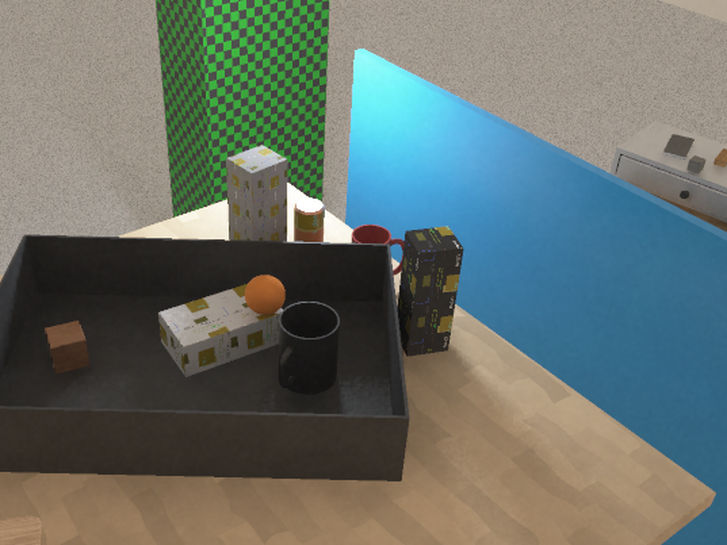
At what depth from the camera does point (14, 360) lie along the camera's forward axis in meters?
1.321

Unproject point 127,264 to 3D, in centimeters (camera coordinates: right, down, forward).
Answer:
(-39.4, -1.4, 143.3)

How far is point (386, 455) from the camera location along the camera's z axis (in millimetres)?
1150

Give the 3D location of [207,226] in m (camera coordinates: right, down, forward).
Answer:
(-0.301, -0.089, 1.667)

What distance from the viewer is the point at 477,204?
1659 mm

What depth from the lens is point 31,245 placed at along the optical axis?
4.606 ft

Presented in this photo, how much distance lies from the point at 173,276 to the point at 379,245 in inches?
13.79

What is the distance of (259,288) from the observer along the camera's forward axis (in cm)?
131.3

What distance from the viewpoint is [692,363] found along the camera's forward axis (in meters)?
1.391

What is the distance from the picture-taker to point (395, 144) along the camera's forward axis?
1.789 m

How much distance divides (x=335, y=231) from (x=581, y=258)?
46.3 centimetres

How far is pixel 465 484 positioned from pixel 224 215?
773mm

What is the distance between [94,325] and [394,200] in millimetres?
722

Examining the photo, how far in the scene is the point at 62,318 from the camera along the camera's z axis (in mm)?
1411

